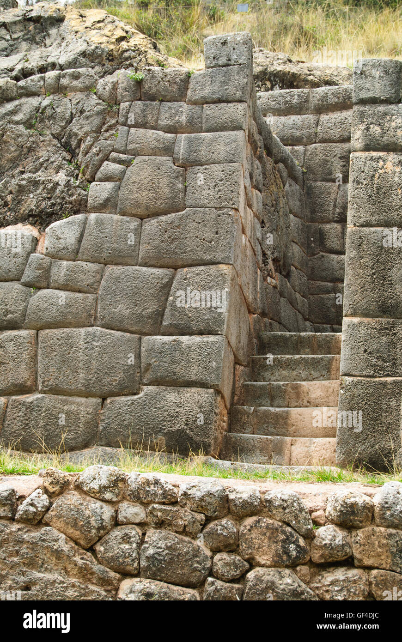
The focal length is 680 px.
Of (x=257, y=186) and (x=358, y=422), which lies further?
(x=257, y=186)

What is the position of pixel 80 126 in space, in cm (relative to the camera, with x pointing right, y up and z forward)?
(-126, 203, 711)

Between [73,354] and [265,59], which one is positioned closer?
[73,354]

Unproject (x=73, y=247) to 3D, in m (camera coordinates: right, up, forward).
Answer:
(-1.23, 0.71, 6.62)

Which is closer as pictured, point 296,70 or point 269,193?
point 269,193

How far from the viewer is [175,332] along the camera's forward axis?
6.20 meters

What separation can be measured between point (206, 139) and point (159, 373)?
238 centimetres

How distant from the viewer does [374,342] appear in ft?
17.6

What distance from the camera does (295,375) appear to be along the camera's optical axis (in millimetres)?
6688

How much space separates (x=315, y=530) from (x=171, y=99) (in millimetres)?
4669

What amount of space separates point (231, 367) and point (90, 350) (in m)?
1.30

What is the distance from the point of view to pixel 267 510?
4.04m

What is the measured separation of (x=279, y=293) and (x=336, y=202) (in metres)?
2.10

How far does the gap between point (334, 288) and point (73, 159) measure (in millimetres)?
4199

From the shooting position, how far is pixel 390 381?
527cm

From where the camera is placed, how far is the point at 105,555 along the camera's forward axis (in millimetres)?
4039

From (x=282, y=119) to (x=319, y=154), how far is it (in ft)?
2.50

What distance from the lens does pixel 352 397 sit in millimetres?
5305

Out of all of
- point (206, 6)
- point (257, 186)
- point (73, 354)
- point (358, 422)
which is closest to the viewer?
point (358, 422)

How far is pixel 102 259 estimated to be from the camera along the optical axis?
654 centimetres

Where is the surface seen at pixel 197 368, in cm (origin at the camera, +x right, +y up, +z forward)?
(-3, -42, 600)

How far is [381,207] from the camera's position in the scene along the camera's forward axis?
18.5 feet

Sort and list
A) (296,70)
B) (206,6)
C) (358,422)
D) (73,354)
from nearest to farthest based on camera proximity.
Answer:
(358,422) < (73,354) < (296,70) < (206,6)
